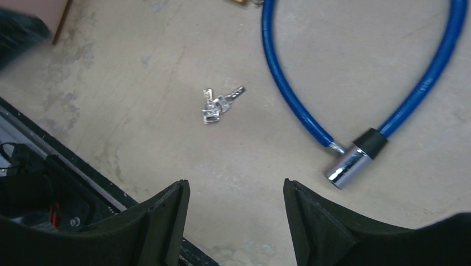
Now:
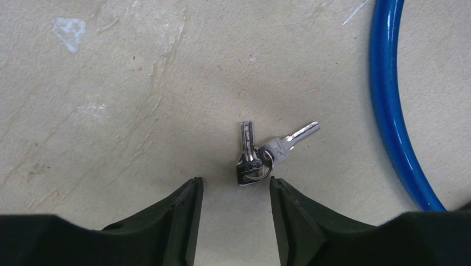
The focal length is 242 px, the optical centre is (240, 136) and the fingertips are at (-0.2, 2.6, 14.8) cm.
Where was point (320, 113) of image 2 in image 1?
[246, 79]
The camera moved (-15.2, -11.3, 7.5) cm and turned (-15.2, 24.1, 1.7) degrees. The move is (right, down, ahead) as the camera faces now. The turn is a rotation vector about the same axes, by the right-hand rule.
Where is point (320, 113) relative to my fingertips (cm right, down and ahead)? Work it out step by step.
Same point in image 1: (246, 79)
Lens distortion: small
With the camera's turn undone = (246, 79) rotated by (15.2, -24.1, -1.7) degrees = (129, -4)
Parallax in x = 129 - 320 = -191 px
Pixels from centre = 129 - 240 = -111 px
Depth = (focal length × move right - pixels from centre × move ahead) / parallax = (242 × (-15.2) - (-111) × 7.5) / (-191) = (-3678.4 - (-832.5)) / (-191) = -2845.9 / (-191) = 14.9 cm
Right of the camera = (x - centre x) × depth / focal length = (320 - 240) × 14.9 / 242 = 4.9 cm
Down from the camera = (y - centre y) × depth / focal length = (113 - 136) × 14.9 / 242 = -1.4 cm
From the fingertips = (right, down, depth) - fingertips = (4.9, -1.4, 14.9) - (-0.2, 2.6, 14.8) = (5.1, -4.0, 0.1) cm
Between the fingers? no
